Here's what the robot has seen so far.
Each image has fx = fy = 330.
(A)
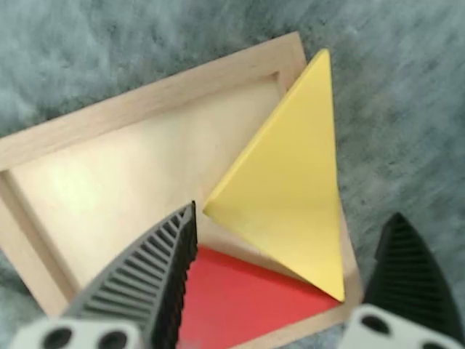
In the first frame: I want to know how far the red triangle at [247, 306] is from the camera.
around 0.120 m
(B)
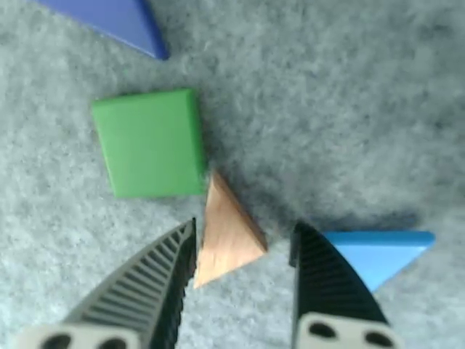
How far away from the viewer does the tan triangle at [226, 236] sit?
around 0.108 m
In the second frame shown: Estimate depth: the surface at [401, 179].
around 0.100 m
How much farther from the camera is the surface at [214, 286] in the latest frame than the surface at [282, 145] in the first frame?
0.027 m
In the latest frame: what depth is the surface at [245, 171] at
around 0.106 m
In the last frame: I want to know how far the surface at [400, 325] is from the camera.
around 0.119 m
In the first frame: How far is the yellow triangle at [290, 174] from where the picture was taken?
around 0.103 m
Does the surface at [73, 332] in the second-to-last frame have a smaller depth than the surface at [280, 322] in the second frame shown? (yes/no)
yes
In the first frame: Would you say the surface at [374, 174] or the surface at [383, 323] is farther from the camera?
the surface at [374, 174]
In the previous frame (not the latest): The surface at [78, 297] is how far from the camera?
around 0.081 m
